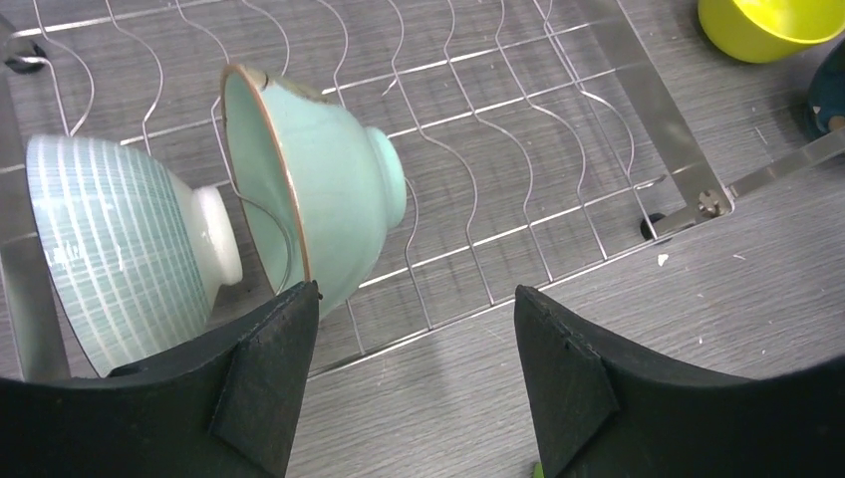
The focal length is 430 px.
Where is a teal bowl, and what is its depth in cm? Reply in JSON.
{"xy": [315, 163], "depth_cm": 15.1}
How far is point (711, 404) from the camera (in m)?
0.048
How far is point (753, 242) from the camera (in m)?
0.331
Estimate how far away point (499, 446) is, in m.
0.270
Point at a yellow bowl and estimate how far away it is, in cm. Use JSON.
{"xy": [761, 30], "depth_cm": 32.1}
